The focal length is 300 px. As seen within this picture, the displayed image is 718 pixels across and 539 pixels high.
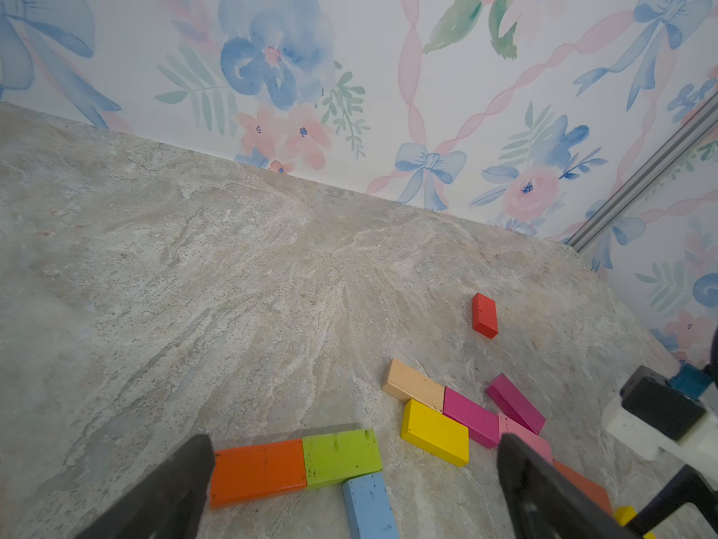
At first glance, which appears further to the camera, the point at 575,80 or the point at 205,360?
the point at 575,80

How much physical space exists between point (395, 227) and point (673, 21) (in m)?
0.537

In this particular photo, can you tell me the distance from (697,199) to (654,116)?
6.77 inches

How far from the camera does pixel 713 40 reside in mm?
523

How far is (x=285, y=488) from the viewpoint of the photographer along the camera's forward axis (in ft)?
0.639

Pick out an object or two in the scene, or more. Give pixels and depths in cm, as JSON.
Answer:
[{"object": "red block", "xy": [484, 315], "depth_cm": 39.9}, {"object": "orange block", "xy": [258, 470], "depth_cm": 19.5}]

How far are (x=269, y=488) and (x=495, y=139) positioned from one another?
59.0cm

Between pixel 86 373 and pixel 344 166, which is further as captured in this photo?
pixel 344 166

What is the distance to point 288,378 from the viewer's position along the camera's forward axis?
25.9cm

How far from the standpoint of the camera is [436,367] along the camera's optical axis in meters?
0.327

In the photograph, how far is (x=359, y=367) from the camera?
29.2 cm

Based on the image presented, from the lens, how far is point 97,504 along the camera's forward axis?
16.9 cm

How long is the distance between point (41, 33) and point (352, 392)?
0.510 m

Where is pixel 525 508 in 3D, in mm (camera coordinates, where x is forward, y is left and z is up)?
(80, -44, -60)

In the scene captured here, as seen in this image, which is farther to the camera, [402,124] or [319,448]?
[402,124]

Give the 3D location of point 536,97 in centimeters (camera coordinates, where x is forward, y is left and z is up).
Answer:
(51.9, -30.2, 27.4)

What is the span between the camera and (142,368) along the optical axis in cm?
22.3

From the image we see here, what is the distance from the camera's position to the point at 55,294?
0.773 feet
